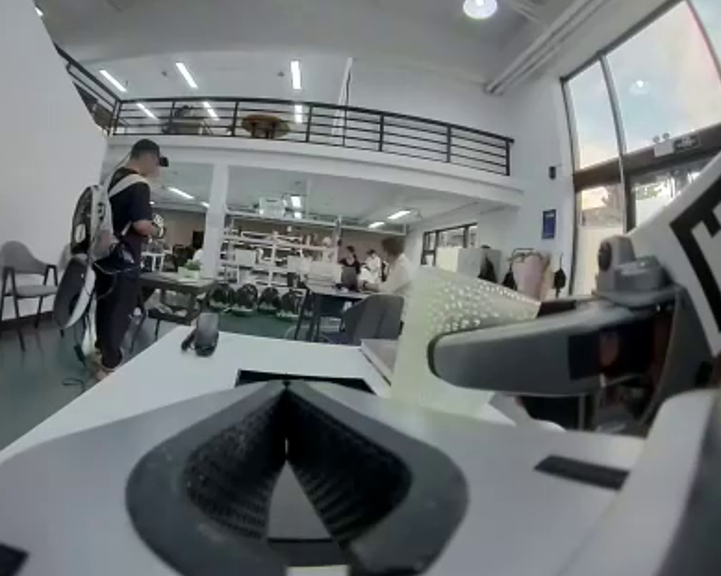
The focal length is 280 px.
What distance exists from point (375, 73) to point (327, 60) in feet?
4.165

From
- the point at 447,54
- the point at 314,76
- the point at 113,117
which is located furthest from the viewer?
the point at 314,76

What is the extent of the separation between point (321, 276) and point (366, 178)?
2325 millimetres

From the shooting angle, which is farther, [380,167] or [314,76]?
[314,76]

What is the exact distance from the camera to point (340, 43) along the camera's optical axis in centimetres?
409.8

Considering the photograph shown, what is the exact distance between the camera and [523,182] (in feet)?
15.703

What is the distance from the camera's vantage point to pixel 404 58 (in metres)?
4.362

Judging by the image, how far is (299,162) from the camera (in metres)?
4.021

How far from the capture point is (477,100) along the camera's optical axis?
493.3 centimetres

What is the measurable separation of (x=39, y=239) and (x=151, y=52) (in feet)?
16.555

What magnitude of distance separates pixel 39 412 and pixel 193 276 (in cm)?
157.1

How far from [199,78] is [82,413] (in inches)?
317.27

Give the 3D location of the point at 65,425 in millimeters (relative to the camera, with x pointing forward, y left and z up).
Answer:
(207, 337, -190)

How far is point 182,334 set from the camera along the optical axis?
627 mm

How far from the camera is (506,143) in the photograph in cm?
498.5

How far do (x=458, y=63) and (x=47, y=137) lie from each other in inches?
254.68

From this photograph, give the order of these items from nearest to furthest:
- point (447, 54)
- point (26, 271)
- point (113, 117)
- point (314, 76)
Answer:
point (26, 271) → point (113, 117) → point (447, 54) → point (314, 76)

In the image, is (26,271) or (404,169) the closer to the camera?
(26,271)

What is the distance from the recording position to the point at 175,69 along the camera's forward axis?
14.648 feet

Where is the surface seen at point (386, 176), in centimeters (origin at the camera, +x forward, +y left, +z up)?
(432.5, -46.7, 174.0)

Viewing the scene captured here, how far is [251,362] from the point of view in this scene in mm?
576

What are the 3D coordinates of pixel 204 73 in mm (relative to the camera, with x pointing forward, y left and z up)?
(4862, 3501, 5285)

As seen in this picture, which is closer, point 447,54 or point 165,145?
point 165,145
